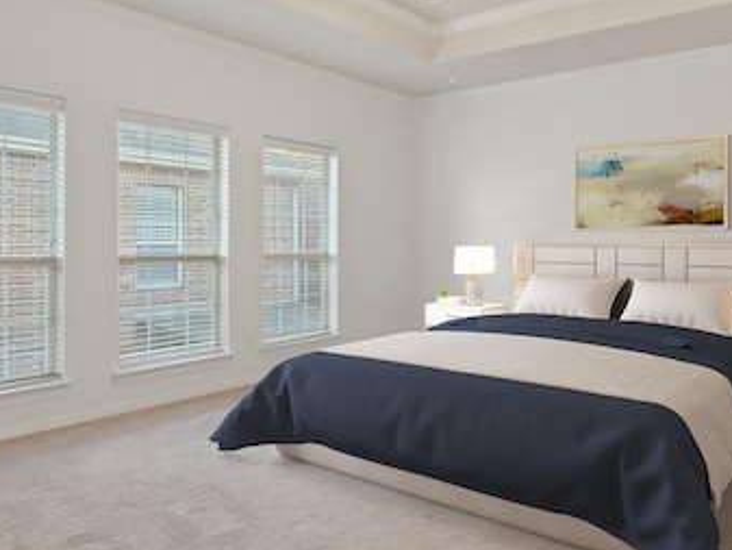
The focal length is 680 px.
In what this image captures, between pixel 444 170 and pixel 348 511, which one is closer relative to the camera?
pixel 348 511

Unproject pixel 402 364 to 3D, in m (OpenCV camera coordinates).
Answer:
(0.19, 0.44, 3.37)

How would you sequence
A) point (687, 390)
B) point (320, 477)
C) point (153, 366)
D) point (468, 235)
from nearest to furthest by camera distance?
point (687, 390)
point (320, 477)
point (153, 366)
point (468, 235)

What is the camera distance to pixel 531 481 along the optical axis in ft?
8.59

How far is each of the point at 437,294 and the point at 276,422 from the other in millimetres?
3389

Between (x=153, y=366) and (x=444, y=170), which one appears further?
(x=444, y=170)

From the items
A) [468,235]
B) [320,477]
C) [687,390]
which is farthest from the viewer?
[468,235]

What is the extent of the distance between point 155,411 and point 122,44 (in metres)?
2.42

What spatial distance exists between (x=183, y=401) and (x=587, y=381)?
313 cm

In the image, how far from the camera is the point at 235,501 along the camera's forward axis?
10.4 feet

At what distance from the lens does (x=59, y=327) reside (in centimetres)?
446

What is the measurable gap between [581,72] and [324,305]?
2994 mm

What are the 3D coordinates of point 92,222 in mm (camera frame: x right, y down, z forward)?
(-1717, -336, 4528)

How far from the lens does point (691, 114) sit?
5.00 m

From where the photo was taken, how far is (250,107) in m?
5.35

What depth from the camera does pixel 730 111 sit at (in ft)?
15.8

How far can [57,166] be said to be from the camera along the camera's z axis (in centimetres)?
440

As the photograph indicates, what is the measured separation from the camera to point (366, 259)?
643cm

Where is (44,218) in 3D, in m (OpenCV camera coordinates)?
(-1.95, -0.35, 4.39)

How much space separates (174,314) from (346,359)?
196 centimetres

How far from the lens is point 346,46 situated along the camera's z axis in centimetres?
514

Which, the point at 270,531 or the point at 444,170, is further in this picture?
the point at 444,170

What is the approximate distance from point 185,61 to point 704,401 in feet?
13.1
